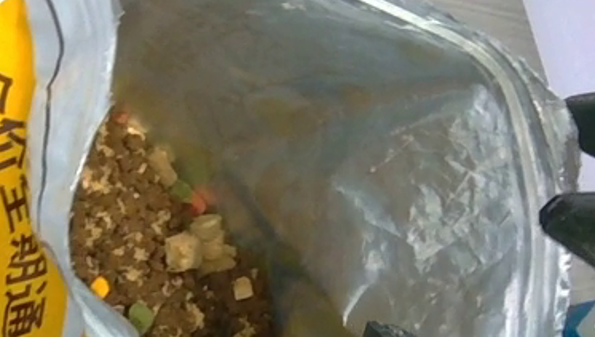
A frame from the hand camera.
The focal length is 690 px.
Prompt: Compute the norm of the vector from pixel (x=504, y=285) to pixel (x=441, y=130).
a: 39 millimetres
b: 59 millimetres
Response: b: 59 millimetres

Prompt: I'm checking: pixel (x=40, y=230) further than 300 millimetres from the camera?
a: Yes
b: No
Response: b: No

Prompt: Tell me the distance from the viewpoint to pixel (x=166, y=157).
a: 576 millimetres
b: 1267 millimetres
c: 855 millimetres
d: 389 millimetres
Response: d: 389 millimetres

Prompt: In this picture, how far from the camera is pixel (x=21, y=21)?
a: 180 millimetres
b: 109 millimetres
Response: a: 180 millimetres

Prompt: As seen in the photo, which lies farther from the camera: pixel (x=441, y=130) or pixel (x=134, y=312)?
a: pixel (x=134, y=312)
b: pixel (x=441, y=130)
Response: a: pixel (x=134, y=312)

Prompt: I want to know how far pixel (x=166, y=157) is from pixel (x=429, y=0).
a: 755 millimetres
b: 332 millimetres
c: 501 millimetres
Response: c: 501 millimetres

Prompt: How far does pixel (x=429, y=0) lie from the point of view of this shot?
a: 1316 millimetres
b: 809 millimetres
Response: b: 809 millimetres

